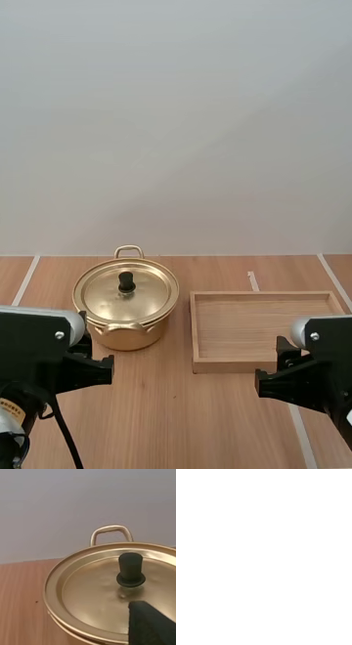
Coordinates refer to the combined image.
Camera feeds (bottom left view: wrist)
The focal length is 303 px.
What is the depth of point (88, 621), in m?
0.256
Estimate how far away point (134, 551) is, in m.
0.355
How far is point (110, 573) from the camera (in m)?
0.317
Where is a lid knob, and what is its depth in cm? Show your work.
Location: (131, 570)
Edge pixels: (131, 552), (131, 587)
Apparent span = 587 − 552 = 35 px
Physical span ≈ 3.4 cm
Distance from the camera = focal length × physical span ÷ apparent span = 303 × 3.4 ÷ 35 = 29.4 cm
